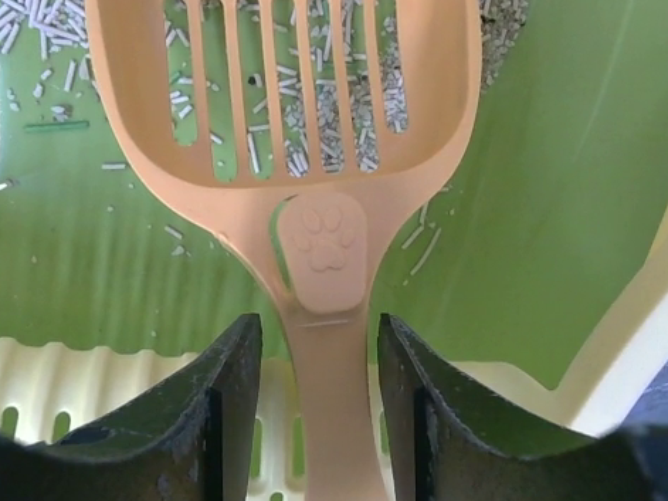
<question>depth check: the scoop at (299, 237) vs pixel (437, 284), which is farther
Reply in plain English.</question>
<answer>Between pixel (437, 284) and the scoop at (299, 237), the one that lies farther from the camera is pixel (437, 284).</answer>
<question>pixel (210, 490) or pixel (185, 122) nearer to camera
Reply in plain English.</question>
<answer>Checking pixel (210, 490) against pixel (185, 122), the one with less depth is pixel (210, 490).</answer>
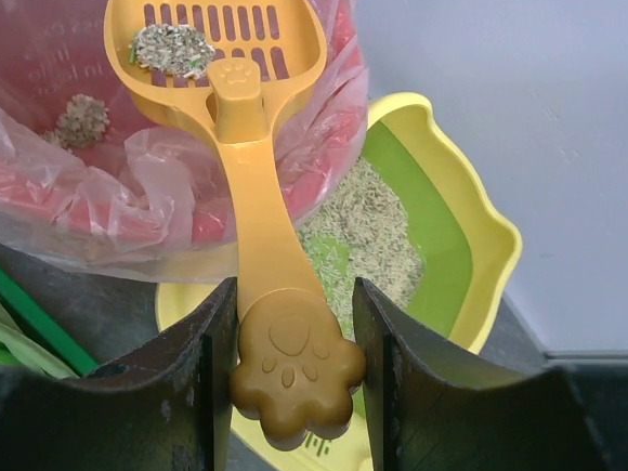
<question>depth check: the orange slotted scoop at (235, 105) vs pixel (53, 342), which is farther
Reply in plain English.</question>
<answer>Between pixel (53, 342) and the orange slotted scoop at (235, 105), the one that lies farther from the camera is pixel (53, 342).</answer>
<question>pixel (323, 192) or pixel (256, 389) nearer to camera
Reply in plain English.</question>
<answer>Checking pixel (323, 192) against pixel (256, 389), the one with less depth is pixel (256, 389).</answer>
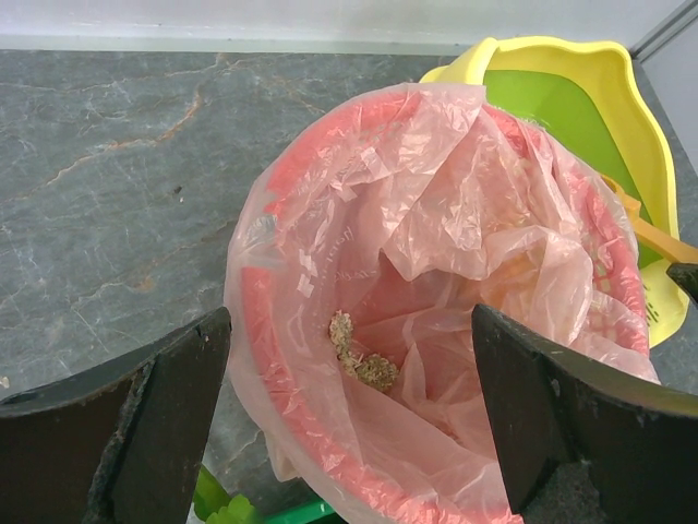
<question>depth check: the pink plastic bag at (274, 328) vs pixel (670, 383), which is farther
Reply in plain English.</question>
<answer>Between pixel (670, 383) and the pink plastic bag at (274, 328), the one that lies farther from the camera is pixel (670, 383).</answer>
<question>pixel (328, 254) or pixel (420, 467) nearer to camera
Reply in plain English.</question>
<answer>Checking pixel (328, 254) against pixel (420, 467), the one with less depth is pixel (420, 467).</answer>
